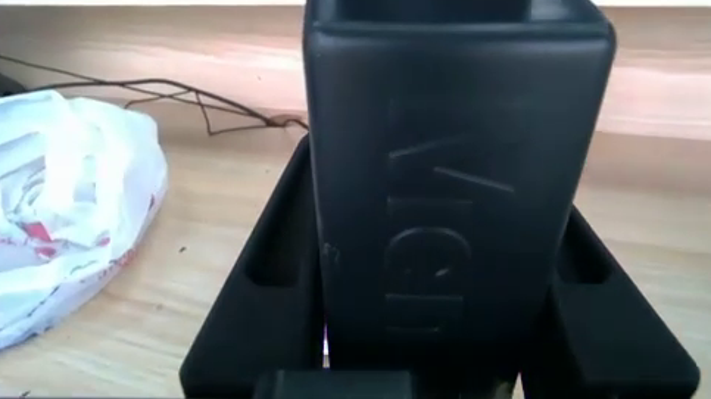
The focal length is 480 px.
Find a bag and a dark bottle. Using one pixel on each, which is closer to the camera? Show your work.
Bag: at (43, 202), depth ≈ 43.1 cm
Dark bottle: at (458, 41), depth ≈ 5.4 cm
Compare the depths: 5.4 < 43.1
Closer to the camera: dark bottle
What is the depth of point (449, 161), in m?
0.06
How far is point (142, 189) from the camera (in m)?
0.38
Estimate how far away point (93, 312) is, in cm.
33.2
